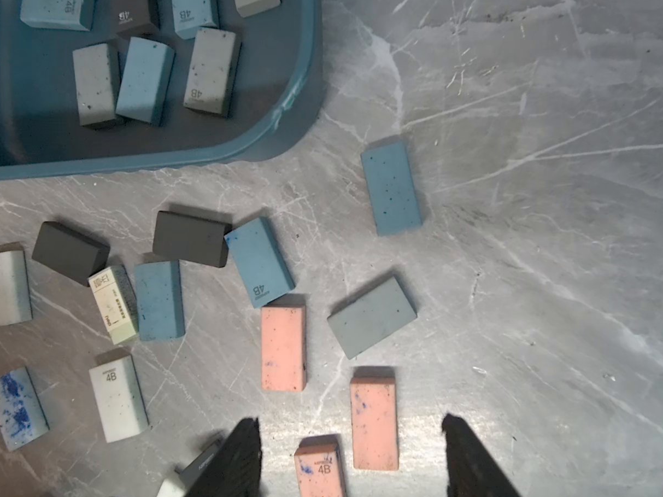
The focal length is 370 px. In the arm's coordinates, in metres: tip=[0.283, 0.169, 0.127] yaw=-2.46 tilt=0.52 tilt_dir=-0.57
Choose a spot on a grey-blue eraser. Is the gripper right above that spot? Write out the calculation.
Grey-blue eraser: at (380, 313)
Going straight down, the gripper lands at: (389, 334)
Offset right in the picture: about -0.005 m
Offset up in the picture: about 0.011 m
Picture right, in the arm's axes = (cos(yaw), sin(yaw)) = (cos(-2.46), sin(-2.46)) = (-0.777, -0.630)
Picture up, in the arm's axes = (-sin(yaw), cos(yaw)) = (0.630, -0.777)
Move = offset right * picture right + offset up * picture up = -0.005 * (-0.777, -0.630) + 0.011 * (0.630, -0.777) = (0.011, -0.005) m
Goal = tip + move = (0.283, 0.169) + (0.011, -0.005) = (0.294, 0.164) m
Distance to move = sqrt(0.011^2 + (-0.005)^2) = 0.012 m
Lined up (within 0.02 m)? 0.012 < 0.02, so yes
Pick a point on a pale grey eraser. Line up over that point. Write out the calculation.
Pale grey eraser: at (212, 64)
Going straight down, the gripper lands at: (389, 334)
Offset right in the picture: about -0.103 m
Offset up in the picture: about 0.141 m
Picture right, in the arm's axes = (cos(yaw), sin(yaw)) = (cos(-2.46), sin(-2.46)) = (-0.777, -0.630)
Picture up, in the arm's axes = (-sin(yaw), cos(yaw)) = (0.630, -0.777)
Move = offset right * picture right + offset up * picture up = -0.103 * (-0.777, -0.630) + 0.141 * (0.630, -0.777) = (0.169, -0.045) m
Goal = tip + move = (0.283, 0.169) + (0.169, -0.045) = (0.452, 0.124) m
Distance to move = sqrt(0.169^2 + (-0.045)^2) = 0.175 m
Lined up already (within 0.02 m)? 0.175 >= 0.02, so no
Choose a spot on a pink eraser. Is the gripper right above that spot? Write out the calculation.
Pink eraser: at (282, 320)
Going straight down, the gripper lands at: (389, 334)
Offset right in the picture: about -0.061 m
Offset up in the picture: about 0.006 m
Picture right, in the arm's axes = (cos(yaw), sin(yaw)) = (cos(-2.46), sin(-2.46)) = (-0.777, -0.630)
Picture up, in the arm's axes = (-sin(yaw), cos(yaw)) = (0.630, -0.777)
Move = offset right * picture right + offset up * picture up = -0.061 * (-0.777, -0.630) + 0.006 * (0.630, -0.777) = (0.051, 0.034) m
Goal = tip + move = (0.283, 0.169) + (0.051, 0.034) = (0.334, 0.203) m
Distance to move = sqrt(0.051^2 + 0.034^2) = 0.061 m
Lined up (within 0.02 m)? 0.061 >= 0.02, so no
